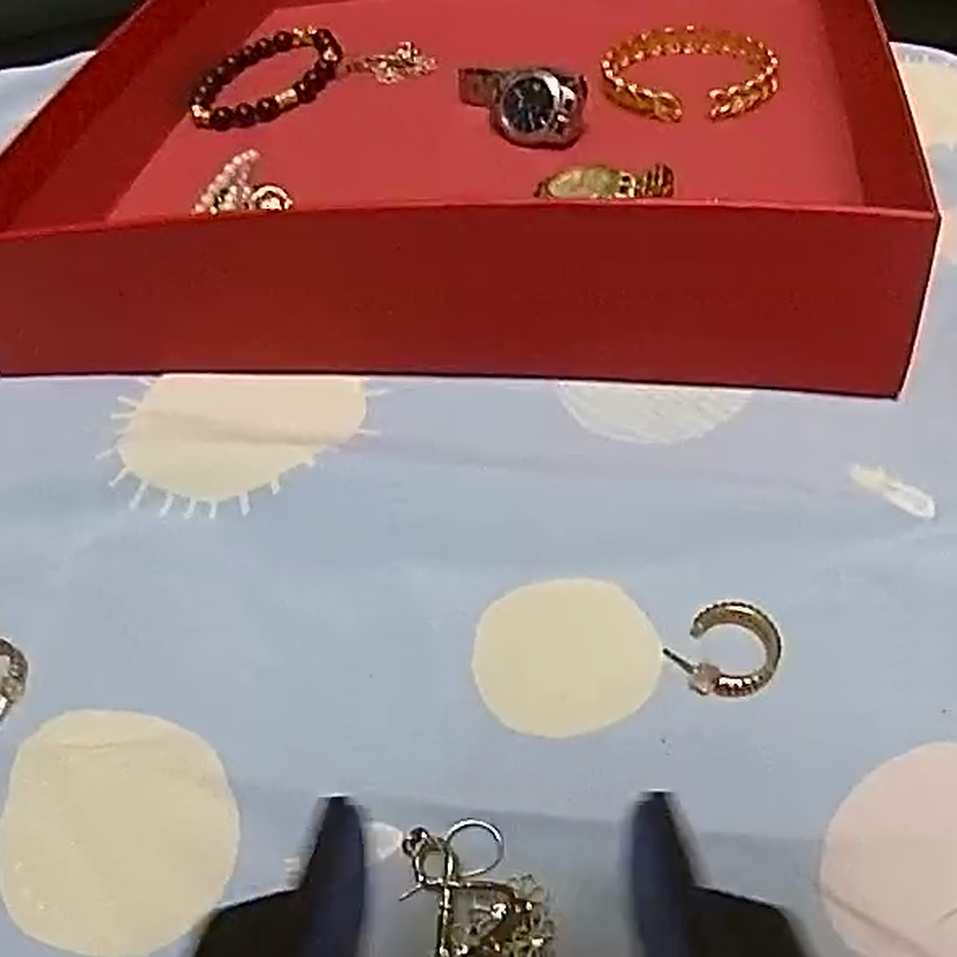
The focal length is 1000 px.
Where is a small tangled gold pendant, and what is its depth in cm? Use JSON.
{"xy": [484, 910], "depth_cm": 15.4}
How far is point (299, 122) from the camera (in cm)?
31.6
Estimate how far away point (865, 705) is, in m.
0.166
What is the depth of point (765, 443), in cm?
20.4
